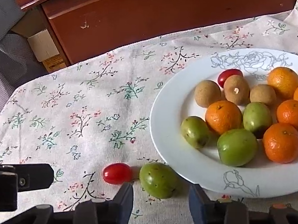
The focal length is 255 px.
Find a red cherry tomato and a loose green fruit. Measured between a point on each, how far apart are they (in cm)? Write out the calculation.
Red cherry tomato: at (117, 173), depth ≈ 21.9 cm
Loose green fruit: at (158, 180), depth ≈ 19.3 cm
Difference in the image plane ≈ 3.6 cm
Depth difference = 21.9 - 19.3 = 2.6 cm
Distance = √(difference in the image plane² + depth difference²) = √(3.6² + 2.6²) = 4.4 cm
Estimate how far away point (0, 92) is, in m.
0.529
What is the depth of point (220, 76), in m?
0.265
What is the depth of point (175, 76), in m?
0.294
